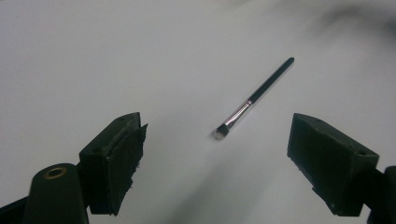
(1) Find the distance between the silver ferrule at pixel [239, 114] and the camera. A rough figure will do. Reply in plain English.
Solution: Depth: 21 centimeters.
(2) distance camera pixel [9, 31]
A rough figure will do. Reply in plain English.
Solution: Roughly 24 centimeters from the viewpoint.
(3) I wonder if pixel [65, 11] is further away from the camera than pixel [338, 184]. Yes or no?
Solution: yes
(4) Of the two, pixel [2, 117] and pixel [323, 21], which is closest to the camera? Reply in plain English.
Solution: Pixel [2, 117] is closest.
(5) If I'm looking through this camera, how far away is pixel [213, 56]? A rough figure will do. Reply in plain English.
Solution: Maybe 25 centimeters.
